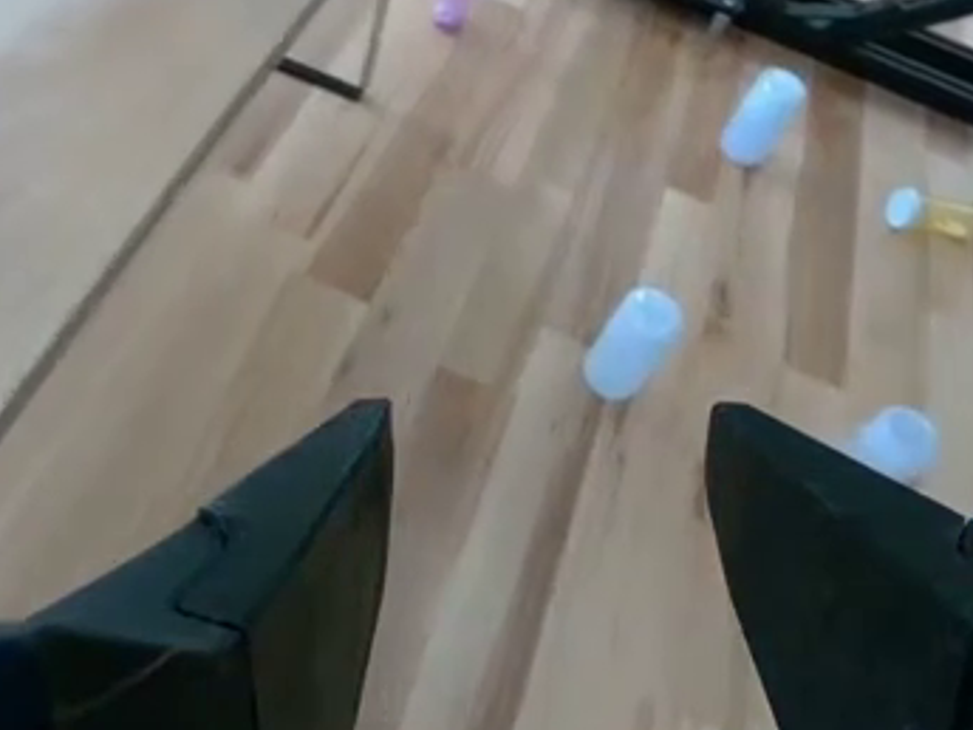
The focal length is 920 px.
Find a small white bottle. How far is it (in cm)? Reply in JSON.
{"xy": [770, 106], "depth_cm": 58.3}
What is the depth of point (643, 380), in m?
0.469
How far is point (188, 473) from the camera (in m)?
0.406
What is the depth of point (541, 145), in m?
0.582
